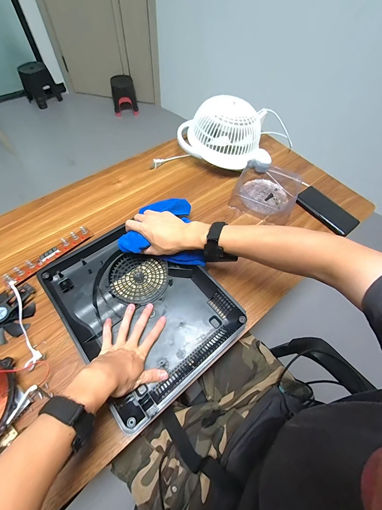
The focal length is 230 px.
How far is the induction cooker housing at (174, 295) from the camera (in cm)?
46.7
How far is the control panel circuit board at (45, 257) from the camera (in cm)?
53.5
